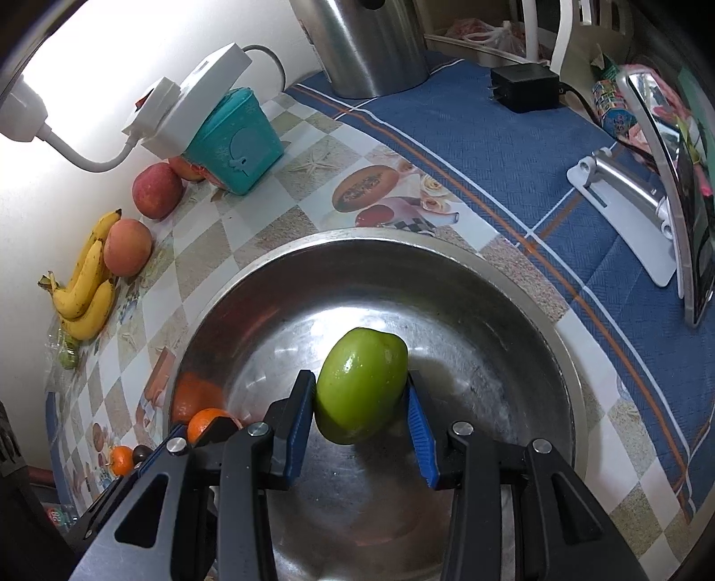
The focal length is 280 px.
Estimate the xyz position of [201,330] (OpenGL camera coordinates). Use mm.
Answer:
(-95, -14, -149)

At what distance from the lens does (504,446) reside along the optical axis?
0.234ft

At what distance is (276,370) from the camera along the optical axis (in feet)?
0.518

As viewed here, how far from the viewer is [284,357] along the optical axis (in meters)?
0.159

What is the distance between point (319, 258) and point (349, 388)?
0.074 meters

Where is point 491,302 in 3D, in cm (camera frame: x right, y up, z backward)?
(5.9, 0.2, -11.0)

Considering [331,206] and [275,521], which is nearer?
[275,521]

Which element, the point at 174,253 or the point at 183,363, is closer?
the point at 183,363

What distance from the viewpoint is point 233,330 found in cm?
15.8

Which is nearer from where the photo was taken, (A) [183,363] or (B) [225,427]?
(B) [225,427]

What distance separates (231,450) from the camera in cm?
6.5

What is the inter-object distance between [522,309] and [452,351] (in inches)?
1.71

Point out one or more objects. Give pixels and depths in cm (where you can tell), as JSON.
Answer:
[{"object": "green fruit", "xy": [362, 385], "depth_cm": 9.8}, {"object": "mandarin", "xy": [208, 423]}]

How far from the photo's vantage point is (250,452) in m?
0.065

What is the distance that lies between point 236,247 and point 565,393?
233 mm

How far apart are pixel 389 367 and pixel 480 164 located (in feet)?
0.528

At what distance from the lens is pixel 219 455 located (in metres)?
0.070

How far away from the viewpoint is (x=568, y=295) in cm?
12.0
